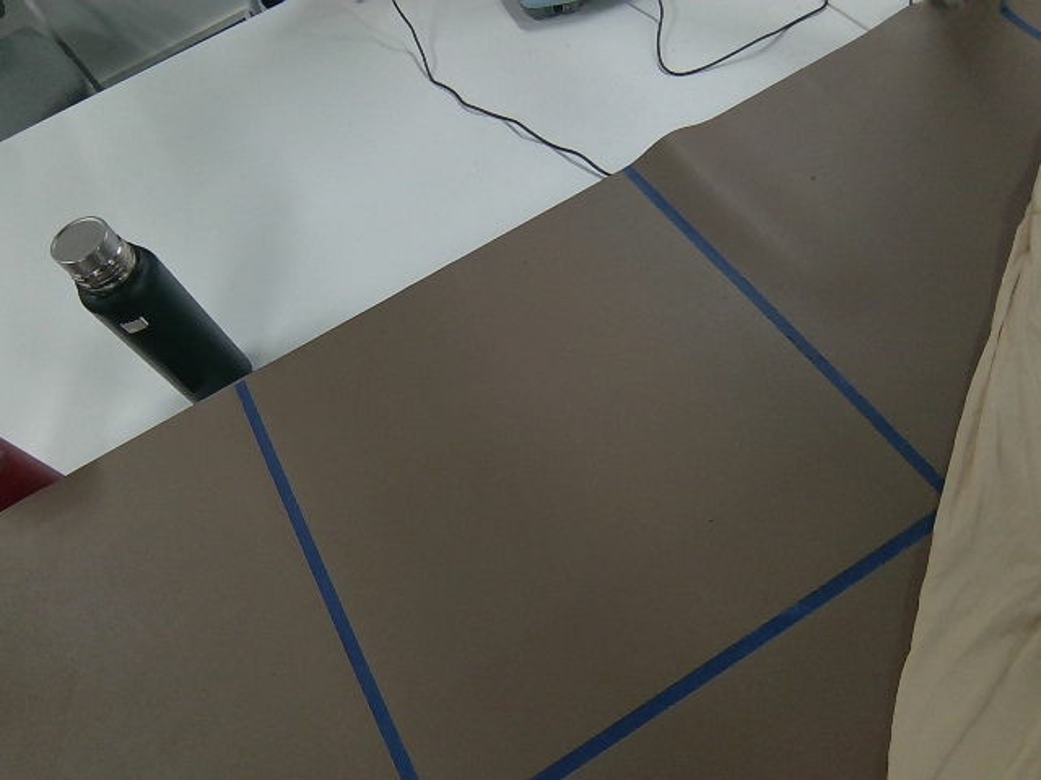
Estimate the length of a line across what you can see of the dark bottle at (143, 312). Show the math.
Actual size ≈ 6.8 cm
Endpoints: (119, 337), (176, 280)
Size in pixels = √((176 − 119)² + (337 − 280)²) = 81 px
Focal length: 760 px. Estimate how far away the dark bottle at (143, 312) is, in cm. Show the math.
Distance = focal length × actual size / size in pixels = 760 × 6.8 / 81 = 63.8 cm
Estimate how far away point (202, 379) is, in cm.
71.5
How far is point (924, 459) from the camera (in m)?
0.529
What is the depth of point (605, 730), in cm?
47.7
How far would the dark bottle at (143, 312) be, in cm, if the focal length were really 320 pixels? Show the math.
Distance = focal length × actual size / size in pixels = 320 × 6.8 / 81 = 26.9 cm
